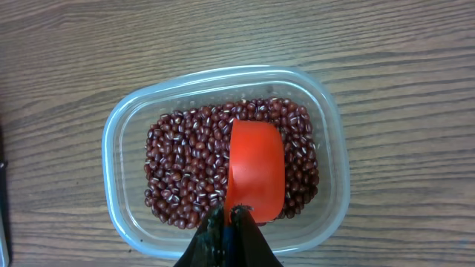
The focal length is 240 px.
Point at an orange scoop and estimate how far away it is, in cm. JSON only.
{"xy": [256, 179], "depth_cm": 12.4}
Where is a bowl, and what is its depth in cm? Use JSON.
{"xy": [215, 86], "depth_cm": 16.1}
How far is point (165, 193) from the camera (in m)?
0.183
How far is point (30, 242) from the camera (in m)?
0.261
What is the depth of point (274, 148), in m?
0.133
